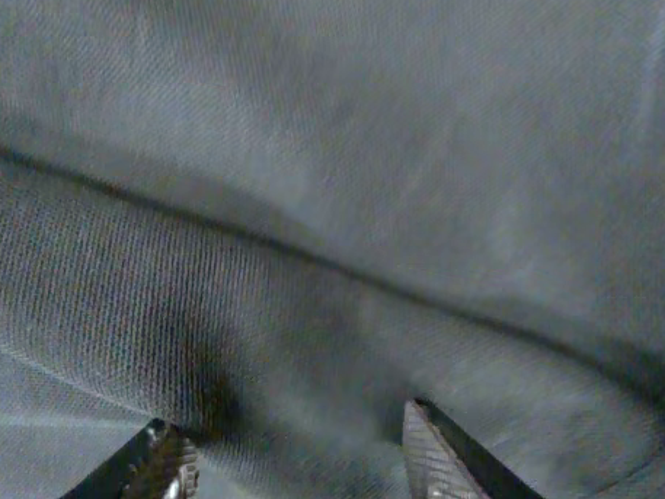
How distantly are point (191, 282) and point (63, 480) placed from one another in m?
0.068

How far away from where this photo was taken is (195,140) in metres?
0.095

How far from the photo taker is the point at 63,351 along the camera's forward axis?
0.081 meters

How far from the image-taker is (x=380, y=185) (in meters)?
0.099

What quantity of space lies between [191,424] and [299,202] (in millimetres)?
48

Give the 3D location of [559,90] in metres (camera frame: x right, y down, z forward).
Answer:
(0.045, -0.032, 0.095)

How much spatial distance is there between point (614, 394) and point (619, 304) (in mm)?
20

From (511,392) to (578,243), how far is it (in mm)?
35

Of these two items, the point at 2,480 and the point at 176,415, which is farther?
the point at 2,480

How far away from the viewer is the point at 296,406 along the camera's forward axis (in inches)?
3.76

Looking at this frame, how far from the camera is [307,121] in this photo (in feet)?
0.317

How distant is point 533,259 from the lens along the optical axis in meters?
0.102

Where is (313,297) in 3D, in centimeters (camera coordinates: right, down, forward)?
(-0.4, 1.0, 9.5)

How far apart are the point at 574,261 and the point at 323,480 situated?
0.236 feet

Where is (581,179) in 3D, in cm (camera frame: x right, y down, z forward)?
(5.1, -1.4, 9.8)

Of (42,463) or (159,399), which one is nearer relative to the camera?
(159,399)

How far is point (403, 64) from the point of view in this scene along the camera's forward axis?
0.309 ft

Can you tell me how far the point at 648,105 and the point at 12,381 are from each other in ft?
0.472

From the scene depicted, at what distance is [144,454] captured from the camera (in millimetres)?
67

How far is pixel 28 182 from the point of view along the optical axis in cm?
8.7
